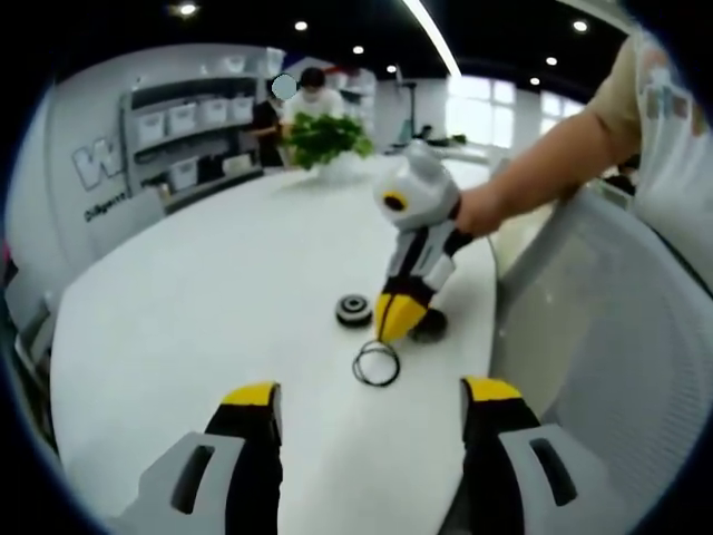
Point (279, 80) sits 192.2 cm from the camera.
As for point (313, 216) and point (544, 200), the farther away is point (313, 216).
Point (400, 311) appears at a camera distance of 20.6 cm.
Point (409, 123) lies at roughly 178.0 cm from the camera.
The distance from point (544, 200) to point (279, 80) is 299.2 cm.
Looking through the camera, point (291, 337) is about 25.1 cm away.
Seen from the camera, point (451, 166) lies at a depth of 130.6 cm.
